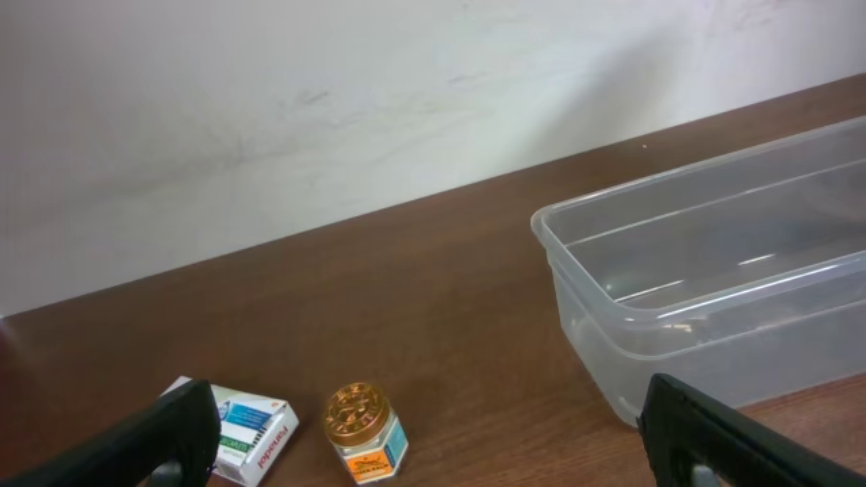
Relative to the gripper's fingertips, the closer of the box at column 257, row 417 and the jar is the jar.
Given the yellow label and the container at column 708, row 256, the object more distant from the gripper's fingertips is the container.
